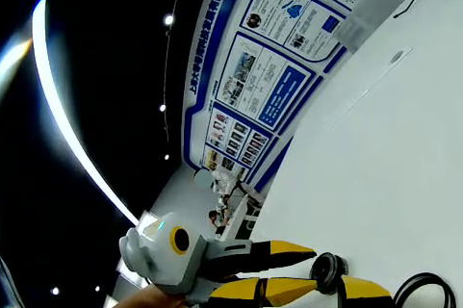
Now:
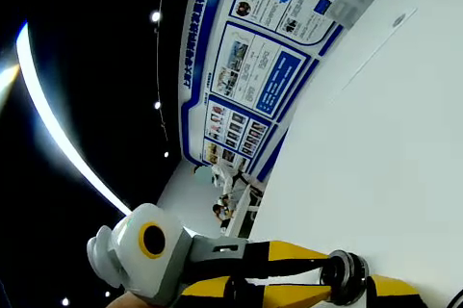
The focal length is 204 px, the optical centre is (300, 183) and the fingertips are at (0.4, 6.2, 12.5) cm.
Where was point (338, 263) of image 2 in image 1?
[325, 262]
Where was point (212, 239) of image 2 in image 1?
[221, 241]
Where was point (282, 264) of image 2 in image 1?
[280, 256]
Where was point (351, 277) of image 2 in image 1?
[334, 273]
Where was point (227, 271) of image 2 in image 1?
[237, 265]
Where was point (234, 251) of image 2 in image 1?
[242, 249]
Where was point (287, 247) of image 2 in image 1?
[285, 245]
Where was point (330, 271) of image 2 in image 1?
[319, 268]
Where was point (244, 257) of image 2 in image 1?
[250, 252]
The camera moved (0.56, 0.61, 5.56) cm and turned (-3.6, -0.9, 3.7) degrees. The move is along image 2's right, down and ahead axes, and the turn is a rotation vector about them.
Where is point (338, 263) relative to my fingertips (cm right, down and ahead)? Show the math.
Match in image 1: (325, 262)
Lens distortion: small
With the camera's turn undone = (325, 262) rotated by (3.6, 0.9, -3.7) degrees = (332, 246)
Parallax in y = 246 - 263 = -17 px
Pixels from centre = 246 - 183 = 63 px
Depth = (focal length * move down - pixels from centre * move ahead) / parallax = (204 * 0.61 - 63 * 5.56) / (-17) = (124.44 - 350.28) / (-17) = -225.84 / (-17) = 13.3 cm
Right of the camera ≈ 2.6 cm
Down from the camera ≈ 5.6 cm
Offset = (right, down, depth) - fingertips = (2.6, 5.6, 13.3) - (0.4, 6.2, 12.5) = (2.2, -0.6, 0.8) cm
If I closed now, would that point be between the fingertips? maybe
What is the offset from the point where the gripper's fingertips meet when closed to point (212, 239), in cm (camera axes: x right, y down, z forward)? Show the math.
Match in image 1: (221, 241)
Lens distortion: too large to triangulate
Depth by eye ≈ 17.6 cm
Right of the camera ≈ -8.4 cm
Down from the camera ≈ 5.3 cm
Offset = (right, down, depth) - fingertips = (-8.4, 5.3, 17.6) - (0.4, 6.2, 12.5) = (-8.8, -0.9, 5.1) cm
If I closed now, would that point be between the fingertips? no
